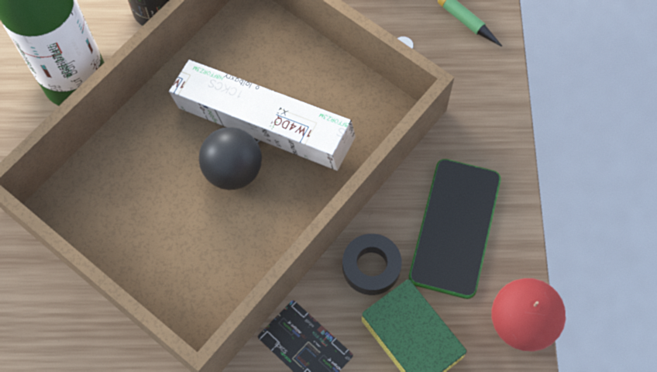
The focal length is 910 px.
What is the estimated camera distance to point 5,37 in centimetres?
107.4

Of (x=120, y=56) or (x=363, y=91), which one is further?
(x=363, y=91)

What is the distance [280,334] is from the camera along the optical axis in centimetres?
93.1

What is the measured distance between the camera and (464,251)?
3.139 feet

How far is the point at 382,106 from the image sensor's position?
3.382ft

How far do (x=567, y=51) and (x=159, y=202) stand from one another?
1224mm

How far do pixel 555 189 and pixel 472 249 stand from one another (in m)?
0.920

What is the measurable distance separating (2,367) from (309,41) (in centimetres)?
48.8

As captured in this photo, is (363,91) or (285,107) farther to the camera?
(363,91)

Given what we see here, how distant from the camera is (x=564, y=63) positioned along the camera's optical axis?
1.938 m

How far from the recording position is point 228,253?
3.161 feet

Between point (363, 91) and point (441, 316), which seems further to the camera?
point (363, 91)

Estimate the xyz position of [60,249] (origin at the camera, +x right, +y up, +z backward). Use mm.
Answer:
(-262, -62, -891)

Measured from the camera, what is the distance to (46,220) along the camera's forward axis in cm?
98.0

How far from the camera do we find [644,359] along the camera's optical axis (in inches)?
66.50

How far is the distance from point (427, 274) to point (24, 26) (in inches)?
18.54

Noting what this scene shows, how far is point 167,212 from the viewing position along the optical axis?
982mm

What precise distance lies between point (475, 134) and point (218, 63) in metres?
0.305

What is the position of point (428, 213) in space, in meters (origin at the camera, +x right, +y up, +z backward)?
(0.107, -0.029, -0.974)

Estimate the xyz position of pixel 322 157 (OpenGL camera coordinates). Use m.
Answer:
(-0.006, 0.030, -0.955)

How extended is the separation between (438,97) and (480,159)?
9.5 cm
